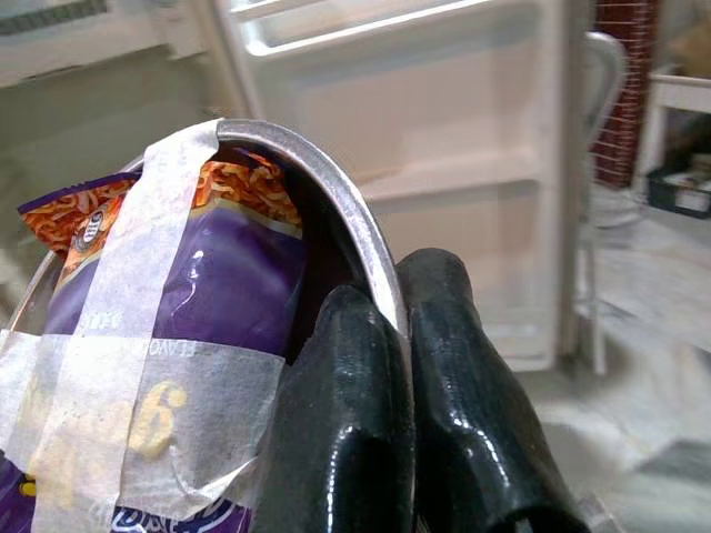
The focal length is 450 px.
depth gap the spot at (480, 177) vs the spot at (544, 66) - 8.4 centimetres
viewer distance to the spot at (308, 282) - 11.8 centimetres
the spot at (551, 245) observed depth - 59.7 centimetres
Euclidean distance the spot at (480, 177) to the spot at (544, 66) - 14.0 centimetres
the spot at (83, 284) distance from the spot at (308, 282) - 6.1 centimetres
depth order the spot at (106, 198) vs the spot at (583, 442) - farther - the spot at (583, 442)
